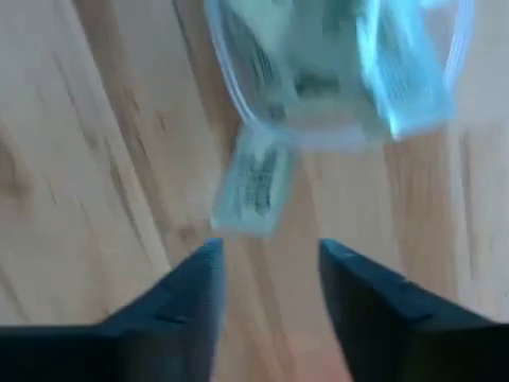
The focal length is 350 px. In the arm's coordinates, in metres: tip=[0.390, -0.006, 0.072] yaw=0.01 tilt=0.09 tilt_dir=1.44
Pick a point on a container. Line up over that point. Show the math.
Container: at (330, 133)
Spot straight below the gripper: (258, 187)
Error right in the image ≈ 0.036 m
Error up in the image ≈ 0.030 m
Image right, in the arm's axes = (cos(yaw), sin(yaw)) = (cos(0.01), sin(0.01)) = (1.000, 0.010)
Image up, in the arm's axes = (-sin(yaw), cos(yaw)) = (-0.010, 1.000)
Move = error right * image right + error up * image up = 0.036 * (1.000, 0.010) + 0.030 * (-0.010, 1.000) = (0.036, 0.030) m
Goal = tip + move = (0.390, -0.006) + (0.036, 0.030) = (0.426, 0.024) m
Distance to move = sqrt(0.036^2 + 0.030^2) = 0.047 m
Lined up to begin with (within 0.02 m)? 0.047 >= 0.02, so no
